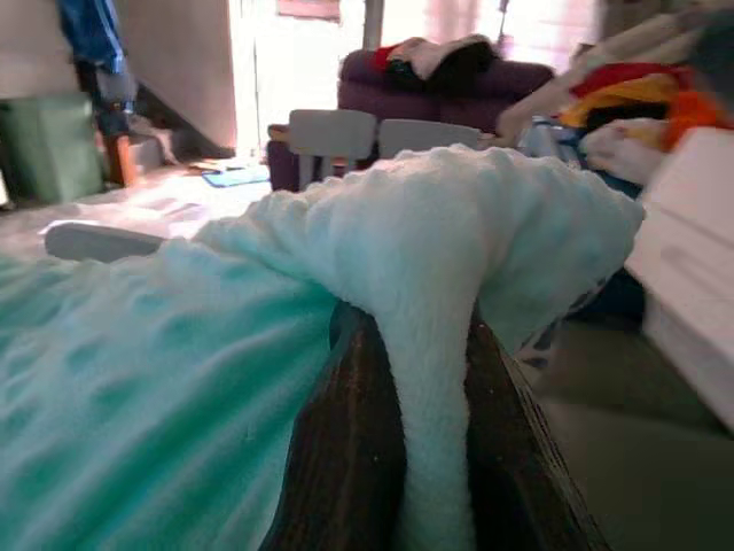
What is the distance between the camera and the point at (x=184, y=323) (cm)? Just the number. 10.6
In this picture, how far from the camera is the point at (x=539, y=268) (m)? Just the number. 0.120
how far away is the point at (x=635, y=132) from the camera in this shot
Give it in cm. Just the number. 83.1
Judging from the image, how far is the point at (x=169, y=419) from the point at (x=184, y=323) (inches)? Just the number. 1.0
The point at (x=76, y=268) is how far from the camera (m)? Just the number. 0.169
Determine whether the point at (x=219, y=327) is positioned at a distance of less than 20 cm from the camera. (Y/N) Y
